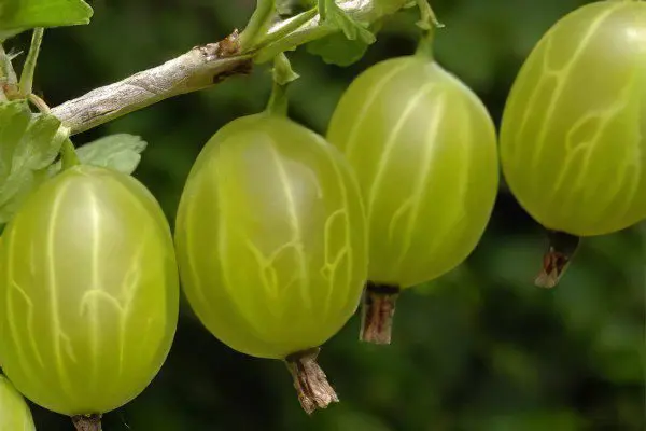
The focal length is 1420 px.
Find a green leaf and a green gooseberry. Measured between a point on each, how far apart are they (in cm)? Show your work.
Green leaf: at (111, 153), depth ≈ 13.8 cm
Green gooseberry: at (272, 245), depth ≈ 11.5 cm
Offset in the image plane ≈ 1.9 cm
Depth offset = 13.8 − 11.5 = 2.3 cm
Total distance = √(offset in the image plane² + depth offset²) = √(1.9² + 2.3²) = 3.0 cm
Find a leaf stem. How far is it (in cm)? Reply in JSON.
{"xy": [31, 63], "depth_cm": 12.1}
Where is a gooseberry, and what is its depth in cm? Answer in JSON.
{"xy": [416, 175], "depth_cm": 12.6}
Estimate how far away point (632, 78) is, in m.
0.12
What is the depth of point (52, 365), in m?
0.11
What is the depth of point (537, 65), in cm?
12.8
